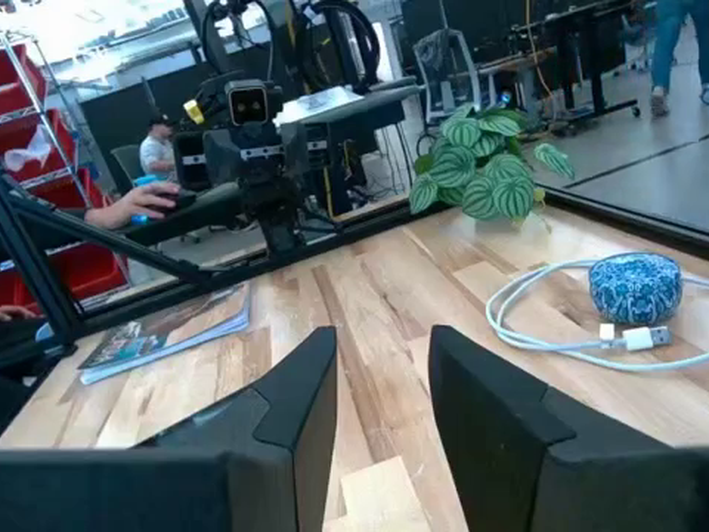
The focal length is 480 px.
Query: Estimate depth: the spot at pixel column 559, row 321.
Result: 41 cm
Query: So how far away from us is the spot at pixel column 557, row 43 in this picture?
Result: 382 cm
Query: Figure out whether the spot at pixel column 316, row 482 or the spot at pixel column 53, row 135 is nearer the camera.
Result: The spot at pixel column 316, row 482
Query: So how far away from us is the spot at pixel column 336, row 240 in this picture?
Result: 75 cm
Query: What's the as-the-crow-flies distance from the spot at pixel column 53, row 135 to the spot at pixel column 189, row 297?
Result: 232 cm
